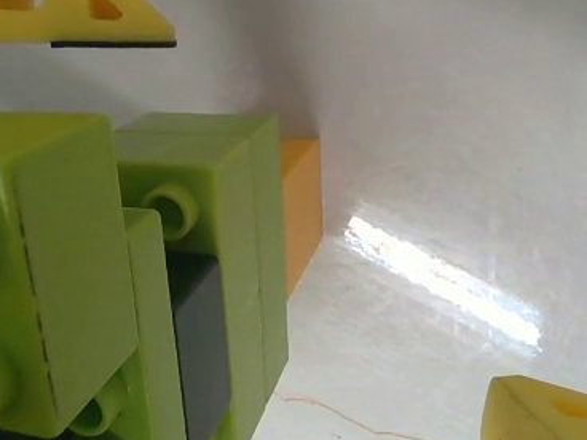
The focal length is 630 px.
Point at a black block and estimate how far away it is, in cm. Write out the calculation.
Location: (195, 276)
Opposite edges: (191, 254), (213, 435)
Apparent size = √((213 − 191)² + (435 − 254)²) = 182 px
True size ≈ 3.2 cm
Distance from the camera = focal length × true size ÷ apparent size = 630 × 3.2 ÷ 182 = 11.1 cm
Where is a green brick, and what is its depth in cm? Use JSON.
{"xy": [7, 297], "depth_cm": 6.1}
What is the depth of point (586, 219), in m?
0.16
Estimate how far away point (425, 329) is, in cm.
18.8
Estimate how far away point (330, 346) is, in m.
0.20
